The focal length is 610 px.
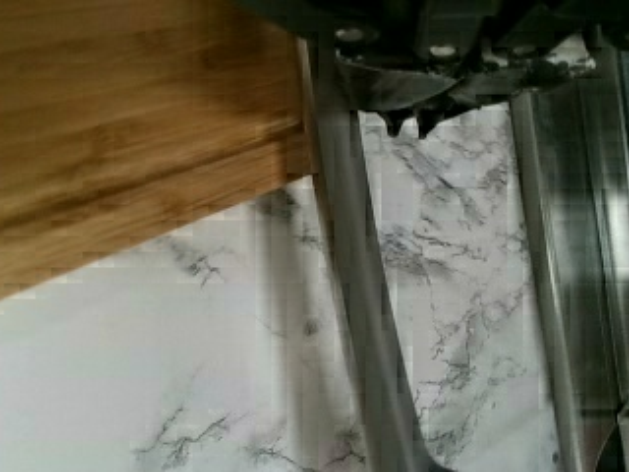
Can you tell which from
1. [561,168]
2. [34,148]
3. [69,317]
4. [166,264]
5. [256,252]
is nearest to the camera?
[34,148]

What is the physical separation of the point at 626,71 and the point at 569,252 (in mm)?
94

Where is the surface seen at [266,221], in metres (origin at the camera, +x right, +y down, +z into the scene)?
(-0.017, -0.005, 0.217)

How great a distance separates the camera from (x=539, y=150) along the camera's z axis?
1.046 feet

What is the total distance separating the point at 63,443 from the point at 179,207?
0.072 meters

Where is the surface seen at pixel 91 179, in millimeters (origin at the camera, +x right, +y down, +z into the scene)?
(-58, -15, 157)

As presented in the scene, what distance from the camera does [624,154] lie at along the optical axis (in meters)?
0.300

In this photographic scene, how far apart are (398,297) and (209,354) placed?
9.5 cm

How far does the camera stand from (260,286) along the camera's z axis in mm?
214

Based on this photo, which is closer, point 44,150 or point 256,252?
point 44,150

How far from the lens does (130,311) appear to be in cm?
18.2

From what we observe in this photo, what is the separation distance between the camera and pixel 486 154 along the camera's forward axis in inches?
12.22

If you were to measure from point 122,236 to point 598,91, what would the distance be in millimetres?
245

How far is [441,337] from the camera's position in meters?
0.278

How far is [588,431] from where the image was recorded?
1.050ft

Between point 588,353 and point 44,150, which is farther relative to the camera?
point 588,353

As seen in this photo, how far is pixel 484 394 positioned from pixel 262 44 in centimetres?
19.8

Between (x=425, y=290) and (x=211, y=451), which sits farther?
(x=425, y=290)

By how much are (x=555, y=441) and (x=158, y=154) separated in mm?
277

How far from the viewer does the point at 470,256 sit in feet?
0.972

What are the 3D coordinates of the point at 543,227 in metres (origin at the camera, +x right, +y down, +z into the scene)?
(0.121, -0.005, 0.323)

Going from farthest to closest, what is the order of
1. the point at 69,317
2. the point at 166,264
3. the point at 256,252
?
the point at 256,252, the point at 166,264, the point at 69,317

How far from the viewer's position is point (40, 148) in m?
0.149
